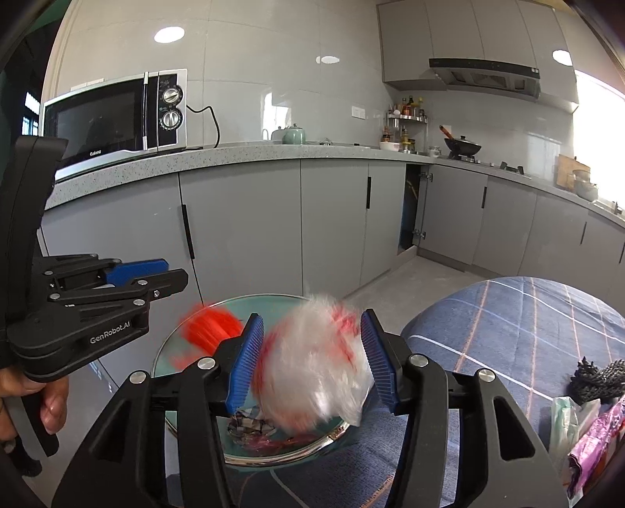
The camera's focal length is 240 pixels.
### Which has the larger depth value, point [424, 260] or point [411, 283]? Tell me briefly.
Point [424, 260] is the more distant one.

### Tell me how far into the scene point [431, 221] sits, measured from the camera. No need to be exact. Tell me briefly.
The depth is 1.6 metres.

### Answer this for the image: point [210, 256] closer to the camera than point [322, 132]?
Yes

